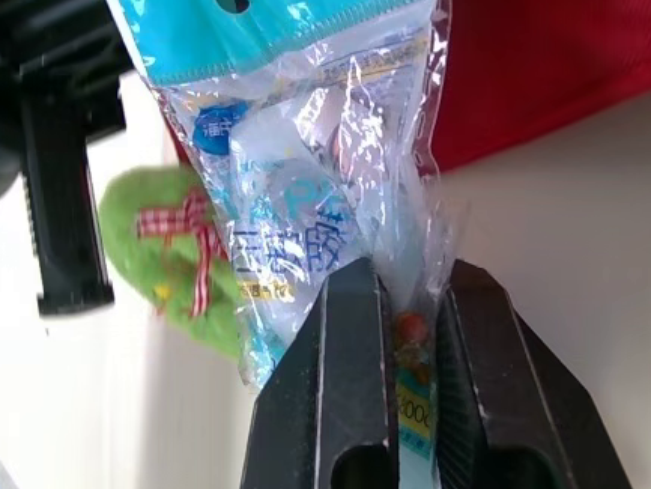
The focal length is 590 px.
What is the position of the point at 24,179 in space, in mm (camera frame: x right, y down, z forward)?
(-66, -14, 129)

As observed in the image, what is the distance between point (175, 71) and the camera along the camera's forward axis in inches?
3.96

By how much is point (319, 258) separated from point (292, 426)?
43 mm

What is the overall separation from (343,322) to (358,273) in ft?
0.055

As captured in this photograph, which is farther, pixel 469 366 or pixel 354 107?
pixel 354 107

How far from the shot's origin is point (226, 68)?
10.2 centimetres

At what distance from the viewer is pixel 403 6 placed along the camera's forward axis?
0.281 ft

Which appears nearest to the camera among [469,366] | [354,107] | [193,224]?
[469,366]

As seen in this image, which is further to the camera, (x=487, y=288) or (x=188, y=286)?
(x=188, y=286)

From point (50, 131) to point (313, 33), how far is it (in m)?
0.070

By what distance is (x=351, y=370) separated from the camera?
2.58 inches

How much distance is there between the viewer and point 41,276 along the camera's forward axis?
5.10 inches

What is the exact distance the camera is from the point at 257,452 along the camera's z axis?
0.204ft

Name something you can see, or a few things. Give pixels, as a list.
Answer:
- clear teal-topped plastic packet [304,107]

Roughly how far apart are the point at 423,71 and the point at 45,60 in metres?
0.079

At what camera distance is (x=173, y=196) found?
0.599 ft

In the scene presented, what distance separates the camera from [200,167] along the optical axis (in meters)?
0.111

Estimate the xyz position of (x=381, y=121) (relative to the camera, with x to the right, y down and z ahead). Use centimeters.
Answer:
(0.9, -1.9, 9.0)
